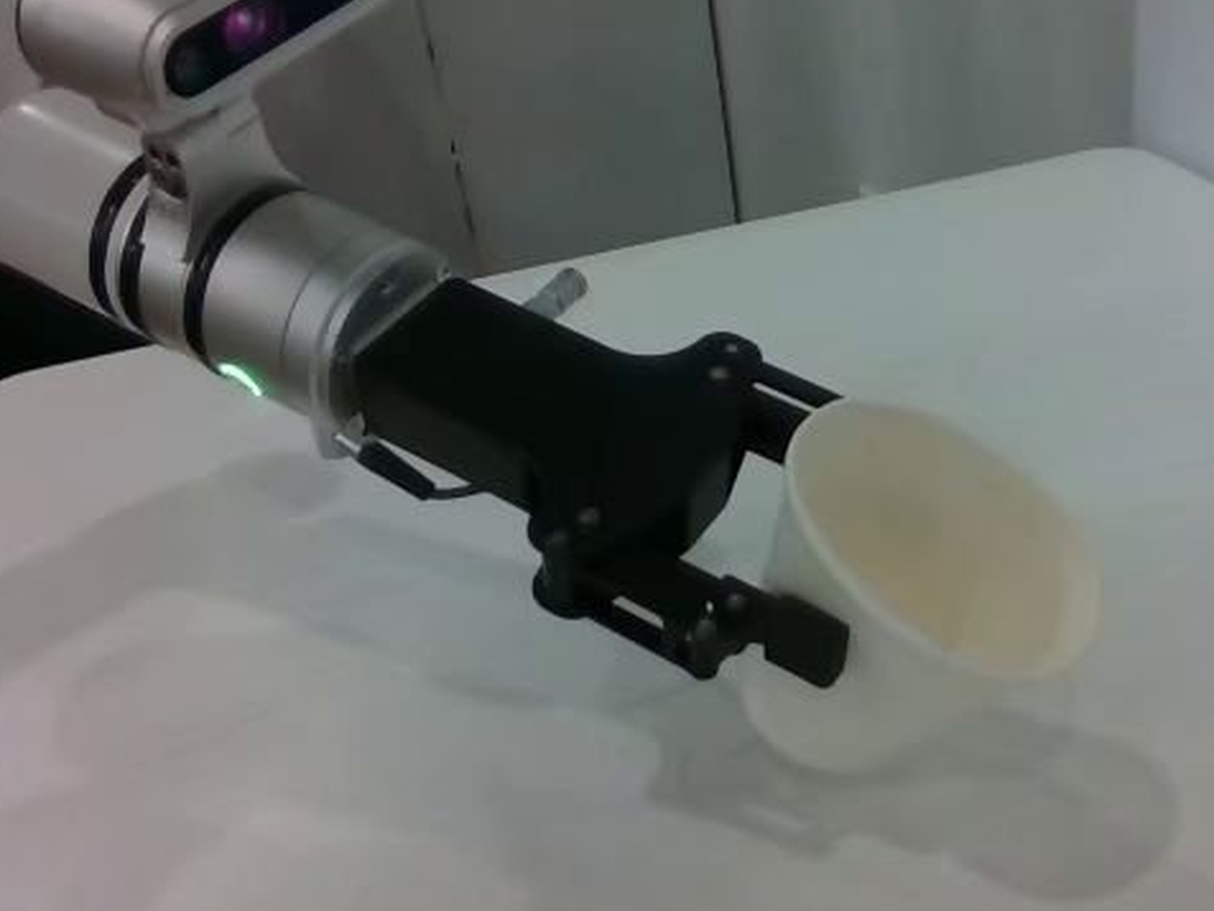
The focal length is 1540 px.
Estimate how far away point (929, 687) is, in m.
0.36
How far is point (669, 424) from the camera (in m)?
0.36
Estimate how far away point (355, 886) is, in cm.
40.0
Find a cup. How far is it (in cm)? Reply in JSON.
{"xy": [957, 567], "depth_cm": 39.3}
